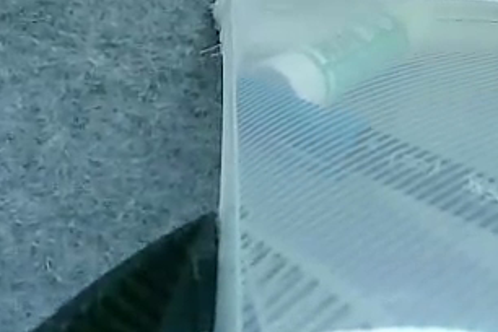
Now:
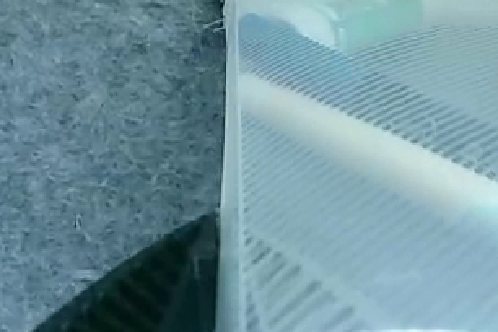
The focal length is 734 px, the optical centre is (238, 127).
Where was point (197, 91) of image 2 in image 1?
[158, 128]
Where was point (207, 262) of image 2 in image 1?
on the gripper
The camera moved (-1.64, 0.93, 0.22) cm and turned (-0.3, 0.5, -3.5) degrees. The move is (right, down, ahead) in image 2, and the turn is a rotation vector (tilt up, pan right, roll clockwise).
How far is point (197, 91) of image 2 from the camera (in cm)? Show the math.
In image 1: (158, 128)
Lens distortion: small
Without the rotation = (158, 128) rotated by (0.3, -0.5, 3.5) degrees = (152, 119)
Disparity in x = 152 - 197 = -45 px
Pixels from centre = 152 - 238 = -86 px
Depth = (focal length * move right - pixels from centre * move ahead) / disparity = (734 * (-1.64) - (-86) * 0.22) / (-45) = (-1203.76 - (-18.92)) / (-45) = -1184.84 / (-45) = 26.3 cm
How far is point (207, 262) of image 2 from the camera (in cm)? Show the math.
In image 1: it moves with the camera, so can't triangulate
Depth by eye ~ 13.0 cm
